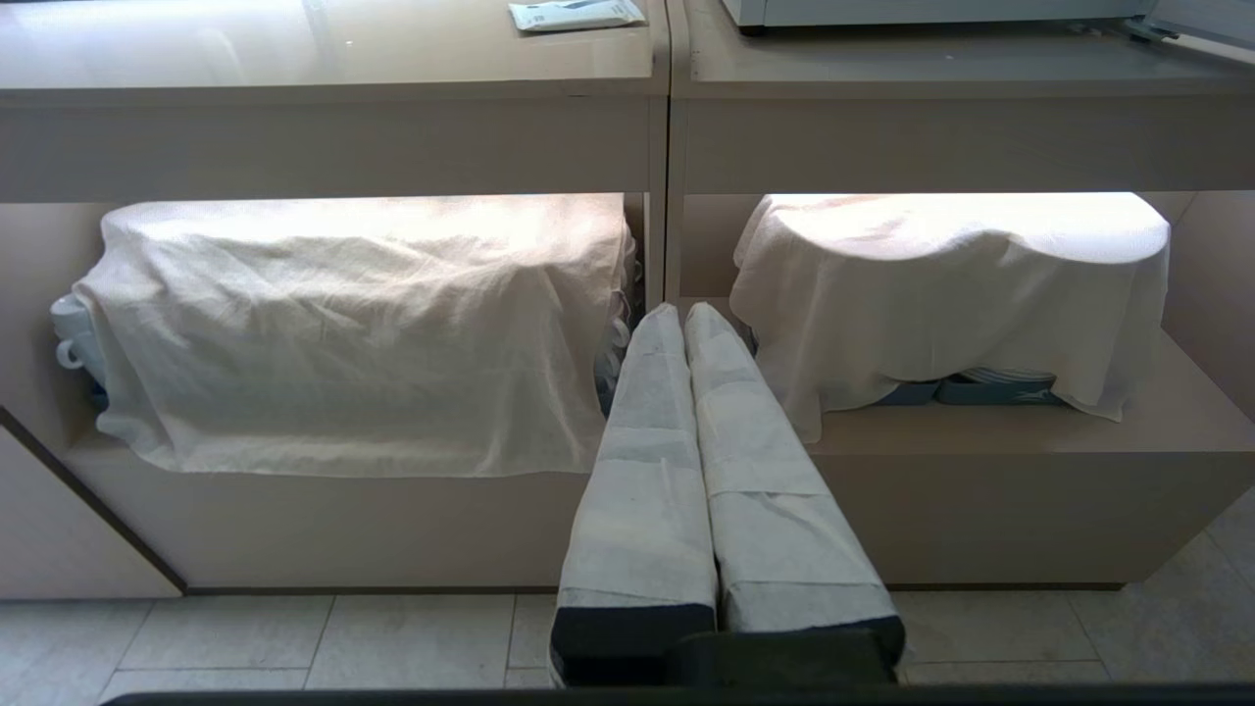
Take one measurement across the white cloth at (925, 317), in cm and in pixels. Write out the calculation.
Real span ≈ 53.5 cm
Endpoints: (741, 319), (1160, 316)
Span in pixels = √((1160 - 741)² + (319 - 316)²) = 419 px
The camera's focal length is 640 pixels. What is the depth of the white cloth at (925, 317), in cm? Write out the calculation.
Distance from the camera = focal length × real span / span in pixels = 640 × 53.5 / 419 = 81.7 cm
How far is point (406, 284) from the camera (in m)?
0.838
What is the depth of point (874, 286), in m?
0.791
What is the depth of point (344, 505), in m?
0.937
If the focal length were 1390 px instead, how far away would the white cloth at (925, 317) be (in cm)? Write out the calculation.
Distance from the camera = focal length × real span / span in pixels = 1390 × 53.5 / 419 = 177.5 cm
